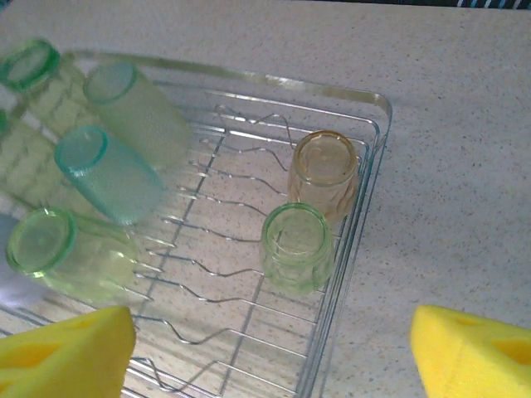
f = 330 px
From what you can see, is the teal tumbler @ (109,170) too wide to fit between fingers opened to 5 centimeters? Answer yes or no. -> Yes
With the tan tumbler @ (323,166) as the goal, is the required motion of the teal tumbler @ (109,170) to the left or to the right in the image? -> right
